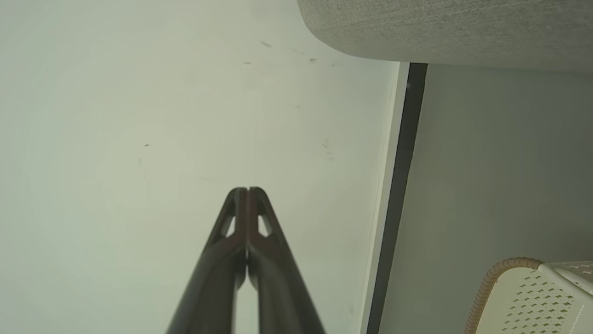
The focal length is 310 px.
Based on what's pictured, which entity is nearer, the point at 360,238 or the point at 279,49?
the point at 279,49

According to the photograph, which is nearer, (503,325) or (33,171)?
(503,325)

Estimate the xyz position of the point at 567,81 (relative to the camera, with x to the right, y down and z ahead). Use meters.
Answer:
(0.360, -0.113, 0.443)

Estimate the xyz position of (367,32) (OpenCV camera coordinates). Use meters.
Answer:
(0.068, -0.131, 0.317)

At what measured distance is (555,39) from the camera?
0.569 feet

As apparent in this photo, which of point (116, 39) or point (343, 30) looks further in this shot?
point (116, 39)

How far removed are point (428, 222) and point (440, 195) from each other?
76 mm

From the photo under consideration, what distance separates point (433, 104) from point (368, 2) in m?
0.47

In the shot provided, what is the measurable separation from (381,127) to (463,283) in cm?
35.7

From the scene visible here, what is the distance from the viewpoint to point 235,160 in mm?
659

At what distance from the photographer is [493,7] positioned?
0.18 m

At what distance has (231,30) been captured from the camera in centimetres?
56.7

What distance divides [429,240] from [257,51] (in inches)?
21.58

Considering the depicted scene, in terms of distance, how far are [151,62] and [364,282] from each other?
76.2 cm

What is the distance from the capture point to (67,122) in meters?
0.55

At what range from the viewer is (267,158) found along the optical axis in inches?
26.49

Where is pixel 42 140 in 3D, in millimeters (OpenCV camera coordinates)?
(-493, -54, 543)

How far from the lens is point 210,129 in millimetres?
622

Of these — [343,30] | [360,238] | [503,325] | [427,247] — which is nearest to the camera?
[343,30]

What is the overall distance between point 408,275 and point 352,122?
1.361ft

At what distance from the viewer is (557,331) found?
444mm

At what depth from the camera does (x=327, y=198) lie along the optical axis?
742 millimetres

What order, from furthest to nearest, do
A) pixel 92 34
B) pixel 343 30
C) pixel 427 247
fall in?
pixel 427 247
pixel 92 34
pixel 343 30
